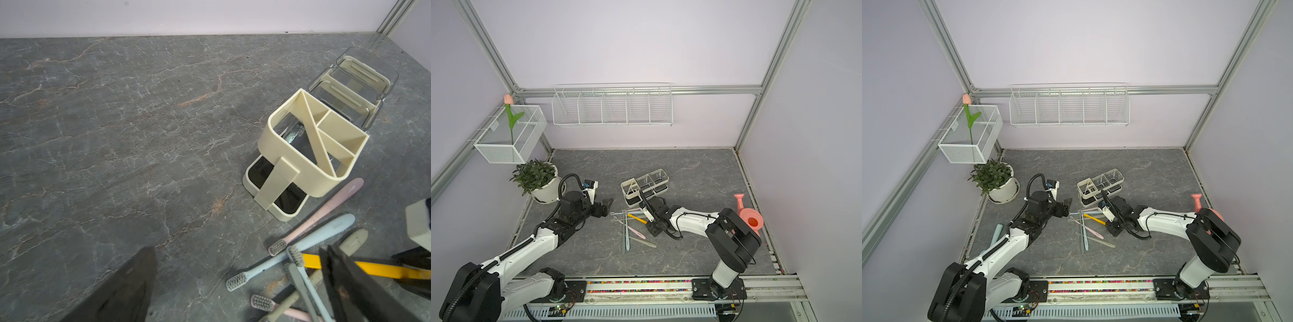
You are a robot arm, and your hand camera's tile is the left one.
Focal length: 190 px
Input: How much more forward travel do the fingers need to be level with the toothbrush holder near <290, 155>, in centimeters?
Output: 8.5 centimeters
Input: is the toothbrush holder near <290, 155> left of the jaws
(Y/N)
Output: N
